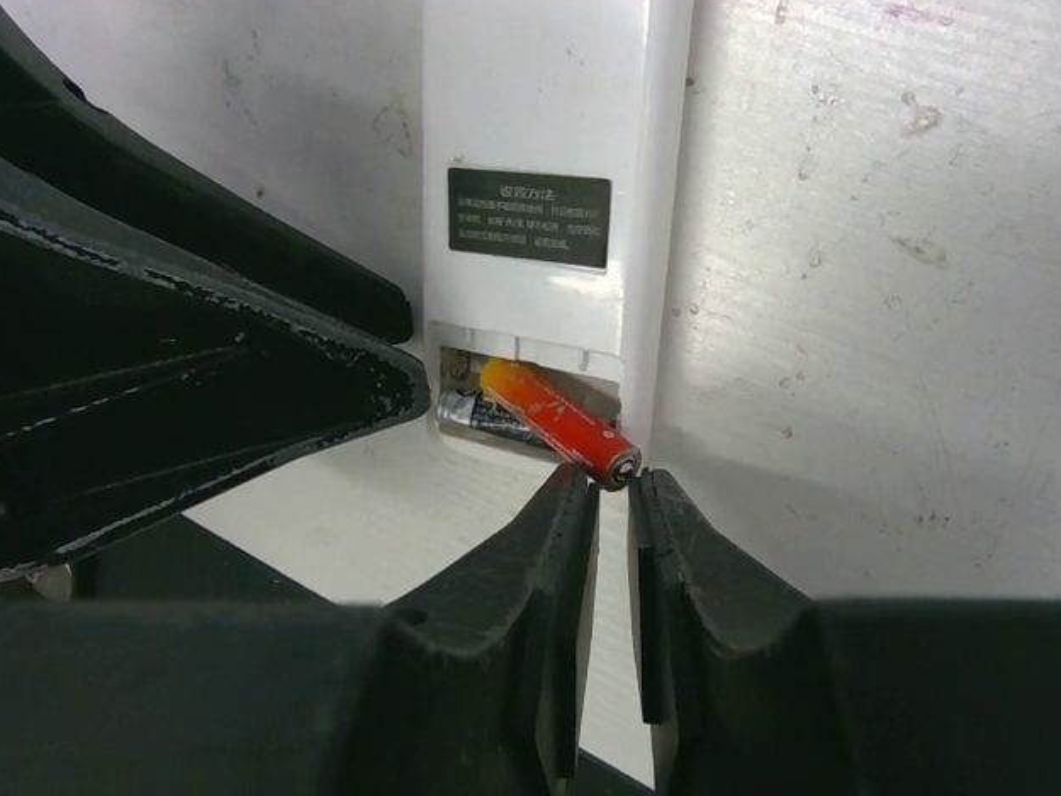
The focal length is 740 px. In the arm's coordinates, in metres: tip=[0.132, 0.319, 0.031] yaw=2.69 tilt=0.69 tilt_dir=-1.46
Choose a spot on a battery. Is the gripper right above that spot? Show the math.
Battery: at (579, 435)
Going straight down, the gripper lands at: (611, 477)
Gap right in the picture: about -0.007 m
Gap up in the picture: about 0.008 m
Picture right, in the arm's axes = (cos(yaw), sin(yaw)) = (cos(2.69), sin(2.69)) = (-0.900, 0.436)
Picture up, in the arm's axes = (-sin(yaw), cos(yaw)) = (-0.436, -0.900)
Move = gap right * picture right + gap up * picture up = -0.007 * (-0.900, 0.436) + 0.008 * (-0.436, -0.900) = (0.003, -0.010) m
New position = tip + move = (0.132, 0.319) + (0.003, -0.010) = (0.135, 0.309) m
Distance to move = sqrt(0.003^2 + (-0.010)^2) = 0.010 m
Lined up (within 0.02 m)? 0.010 < 0.02, so yes
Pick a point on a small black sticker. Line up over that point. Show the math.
Small black sticker: at (533, 218)
Going straight down, the gripper lands at: (611, 477)
Gap right in the picture: about -0.020 m
Gap up in the picture: about 0.050 m
Picture right, in the arm's axes = (cos(yaw), sin(yaw)) = (cos(2.69), sin(2.69)) = (-0.900, 0.436)
Picture up, in the arm's axes = (-sin(yaw), cos(yaw)) = (-0.436, -0.900)
Move = gap right * picture right + gap up * picture up = -0.020 * (-0.900, 0.436) + 0.050 * (-0.436, -0.900) = (-0.004, -0.054) m
New position = tip + move = (0.132, 0.319) + (-0.004, -0.054) = (0.128, 0.265) m
Distance to move = sqrt((-0.004)^2 + (-0.054)^2) = 0.054 m
Lined up already (within 0.02 m)? 0.054 >= 0.02, so no
